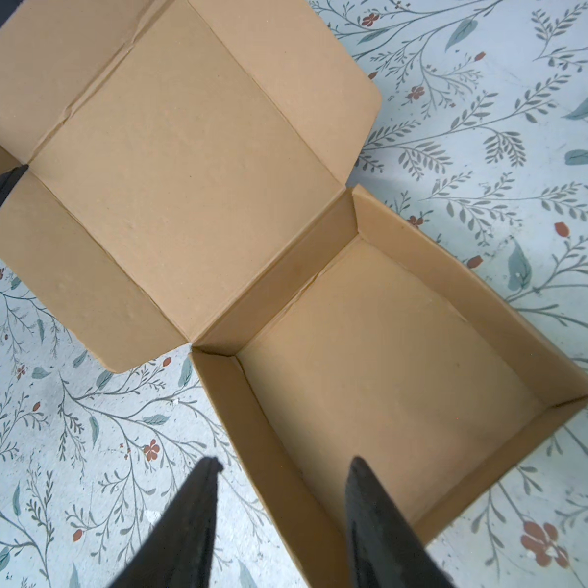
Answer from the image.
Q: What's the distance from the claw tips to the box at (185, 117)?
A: 197 mm.
